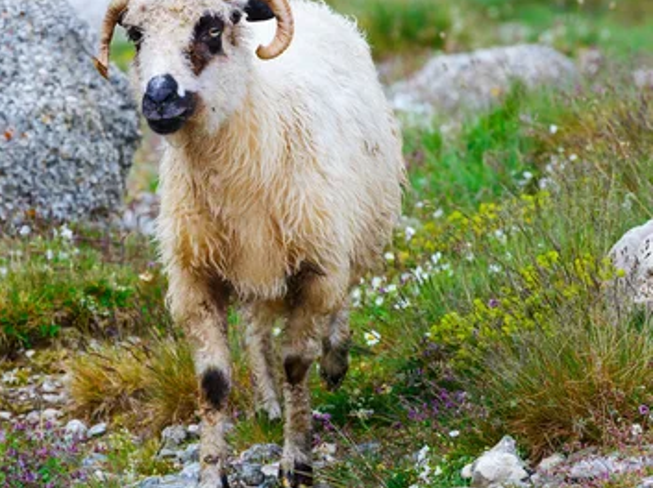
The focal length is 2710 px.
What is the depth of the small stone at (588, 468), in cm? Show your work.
Edges: (568, 471), (614, 465)
Real span ≈ 20.8 cm
Span in pixels = sqrt((614 - 568)^2 + (471 - 465)^2) = 46 px
Depth = focal length * real span / span in pixels = 2710 * 20.8 / 46 = 1225.4 cm
